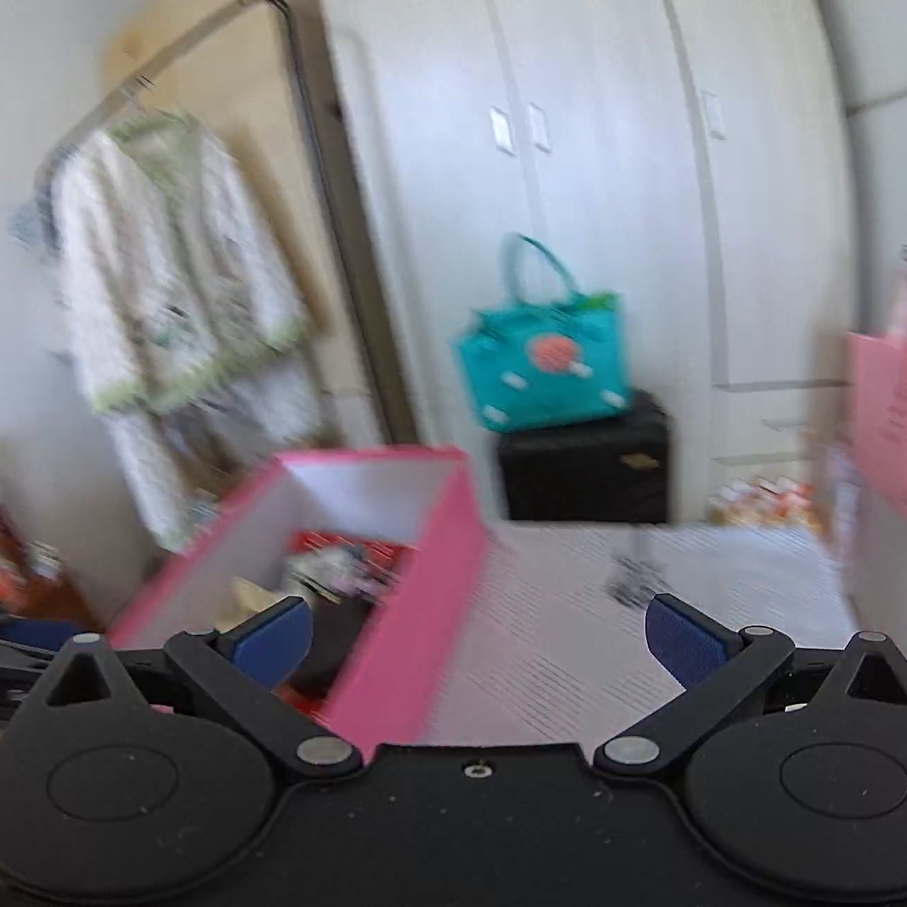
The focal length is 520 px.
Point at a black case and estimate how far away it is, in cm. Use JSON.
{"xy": [585, 460], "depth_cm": 95.8}
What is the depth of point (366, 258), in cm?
126.5
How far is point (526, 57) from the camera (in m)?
0.766
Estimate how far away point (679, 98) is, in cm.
75.2
